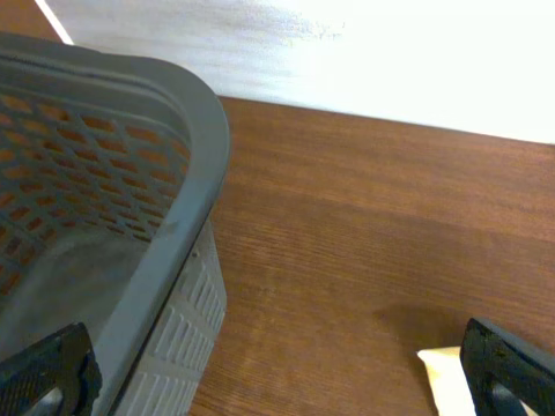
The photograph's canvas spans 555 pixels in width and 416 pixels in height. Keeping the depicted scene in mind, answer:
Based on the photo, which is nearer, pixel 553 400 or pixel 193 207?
pixel 553 400

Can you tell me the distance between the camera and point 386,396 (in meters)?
0.372

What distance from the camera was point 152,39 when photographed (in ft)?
1.813

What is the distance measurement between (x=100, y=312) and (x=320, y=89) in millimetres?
406

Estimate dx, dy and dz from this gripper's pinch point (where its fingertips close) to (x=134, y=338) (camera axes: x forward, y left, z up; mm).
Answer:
(42, 52, -14)

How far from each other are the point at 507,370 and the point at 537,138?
1.763 ft

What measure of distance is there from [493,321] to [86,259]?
469 millimetres

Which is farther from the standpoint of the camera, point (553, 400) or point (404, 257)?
point (404, 257)

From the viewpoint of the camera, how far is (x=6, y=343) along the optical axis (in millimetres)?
400

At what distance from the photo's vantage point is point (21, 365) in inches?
2.80

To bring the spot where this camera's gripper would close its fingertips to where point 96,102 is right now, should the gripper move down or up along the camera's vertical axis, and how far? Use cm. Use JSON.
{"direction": "up", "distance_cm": 10.1}

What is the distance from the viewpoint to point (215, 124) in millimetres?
188

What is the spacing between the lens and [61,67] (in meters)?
0.223

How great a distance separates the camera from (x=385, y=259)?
44.3 centimetres

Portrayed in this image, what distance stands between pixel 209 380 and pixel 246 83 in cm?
41.3

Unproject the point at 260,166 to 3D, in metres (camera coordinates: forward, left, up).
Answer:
(0.523, 0.023, 0.057)

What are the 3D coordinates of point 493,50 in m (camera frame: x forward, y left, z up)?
(0.415, -0.241, 0.177)

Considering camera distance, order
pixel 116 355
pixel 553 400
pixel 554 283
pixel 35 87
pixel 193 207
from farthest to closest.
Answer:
pixel 554 283, pixel 35 87, pixel 193 207, pixel 116 355, pixel 553 400

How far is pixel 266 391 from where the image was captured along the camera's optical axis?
1.258 feet

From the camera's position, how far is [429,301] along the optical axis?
41.5 centimetres

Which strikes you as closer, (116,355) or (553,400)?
(553,400)

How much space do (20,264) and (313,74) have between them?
0.432m

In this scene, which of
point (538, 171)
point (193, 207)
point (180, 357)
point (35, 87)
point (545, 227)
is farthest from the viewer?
point (538, 171)

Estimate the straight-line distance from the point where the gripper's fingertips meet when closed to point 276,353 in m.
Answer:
0.329

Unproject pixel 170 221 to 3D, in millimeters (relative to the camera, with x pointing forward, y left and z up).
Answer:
(161, 46, -6)

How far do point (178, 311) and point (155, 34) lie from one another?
45.2 cm

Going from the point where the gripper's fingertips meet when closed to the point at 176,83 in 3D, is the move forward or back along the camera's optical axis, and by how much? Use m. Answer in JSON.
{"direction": "forward", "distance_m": 0.109}
